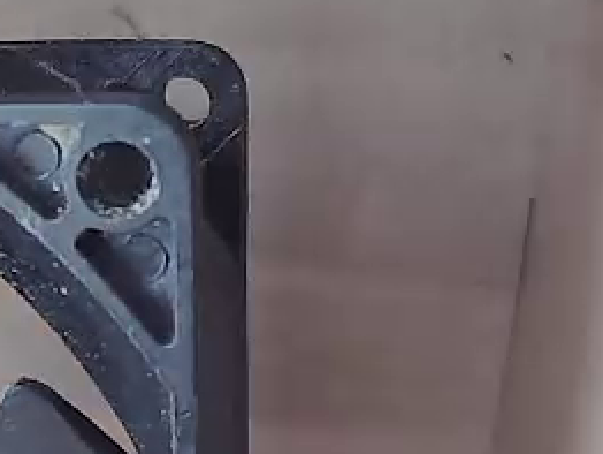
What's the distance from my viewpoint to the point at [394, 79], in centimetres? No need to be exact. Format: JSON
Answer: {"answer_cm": 18}
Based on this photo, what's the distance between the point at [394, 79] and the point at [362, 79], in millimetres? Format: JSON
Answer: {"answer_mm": 5}
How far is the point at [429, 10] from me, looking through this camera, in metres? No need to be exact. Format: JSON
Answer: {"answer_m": 0.18}
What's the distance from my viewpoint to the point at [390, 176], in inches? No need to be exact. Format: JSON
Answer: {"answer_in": 7}
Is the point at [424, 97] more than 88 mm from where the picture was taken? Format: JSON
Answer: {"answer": true}
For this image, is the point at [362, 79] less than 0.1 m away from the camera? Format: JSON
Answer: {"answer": false}
